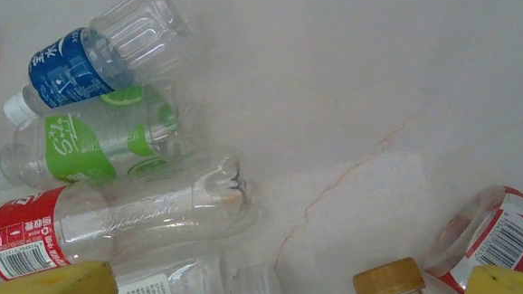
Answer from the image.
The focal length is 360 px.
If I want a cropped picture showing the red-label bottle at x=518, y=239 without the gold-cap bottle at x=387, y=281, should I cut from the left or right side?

Left

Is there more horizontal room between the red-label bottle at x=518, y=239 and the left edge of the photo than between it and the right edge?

Yes

